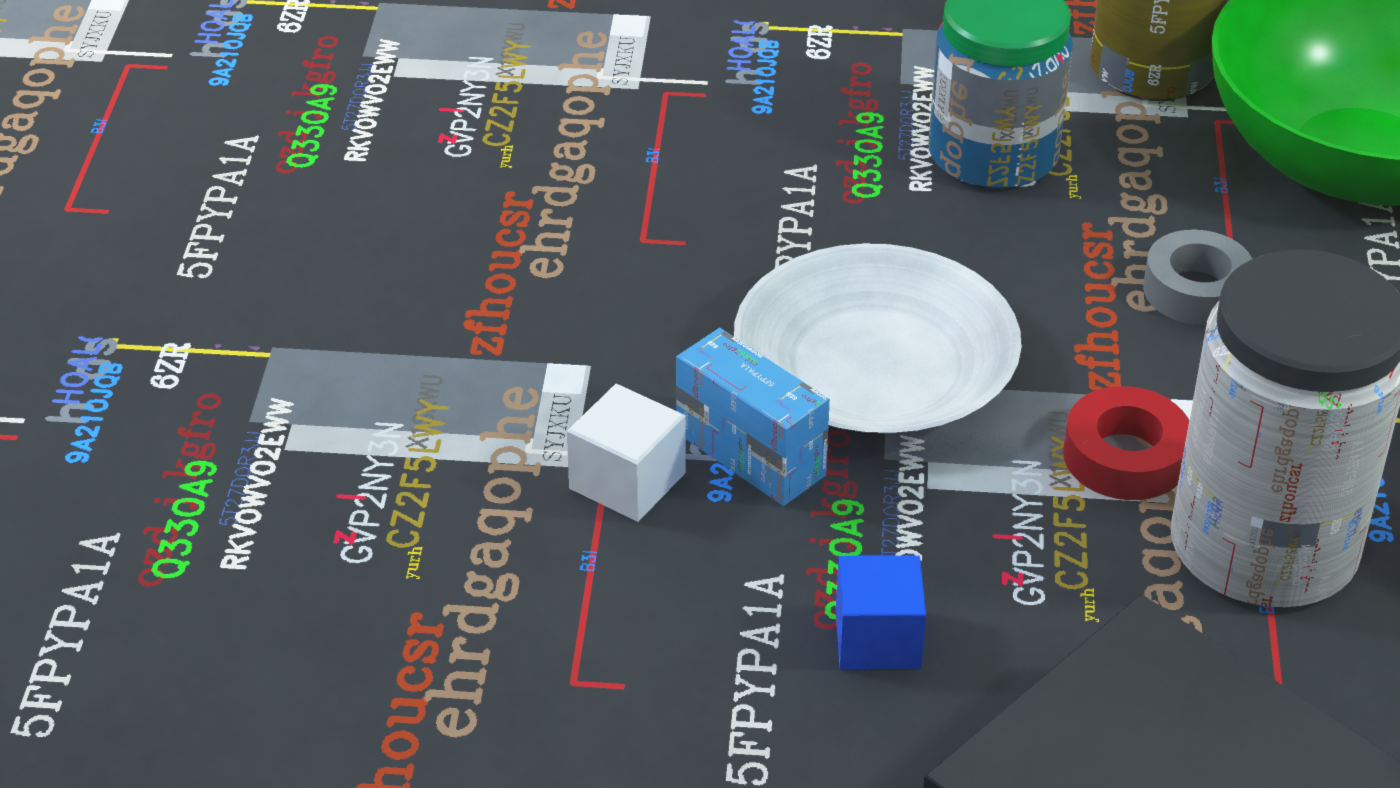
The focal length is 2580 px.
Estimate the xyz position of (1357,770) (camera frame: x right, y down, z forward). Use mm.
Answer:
(268, 154, 1052)

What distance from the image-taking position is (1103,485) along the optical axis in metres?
1.237

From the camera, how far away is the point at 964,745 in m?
1.061

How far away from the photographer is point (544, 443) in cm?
126.7

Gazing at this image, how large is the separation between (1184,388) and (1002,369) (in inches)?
3.81

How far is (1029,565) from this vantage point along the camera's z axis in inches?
47.50

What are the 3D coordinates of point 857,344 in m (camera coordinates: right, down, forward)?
(0.080, -0.025, 1.316)

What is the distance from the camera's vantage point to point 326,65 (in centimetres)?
150.2

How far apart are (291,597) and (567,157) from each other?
0.354 metres

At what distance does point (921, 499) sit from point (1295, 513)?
0.186 metres

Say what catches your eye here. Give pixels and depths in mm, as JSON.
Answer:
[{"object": "jar", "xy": [1000, 90], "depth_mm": 1366}]

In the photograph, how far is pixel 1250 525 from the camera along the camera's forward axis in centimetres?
115.0

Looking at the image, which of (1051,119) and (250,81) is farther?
(250,81)

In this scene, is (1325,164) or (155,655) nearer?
(155,655)

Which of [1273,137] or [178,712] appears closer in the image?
[178,712]

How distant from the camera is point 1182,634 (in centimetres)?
110.6

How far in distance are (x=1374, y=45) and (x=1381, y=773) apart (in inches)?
22.28

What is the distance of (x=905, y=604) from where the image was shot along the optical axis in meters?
1.138
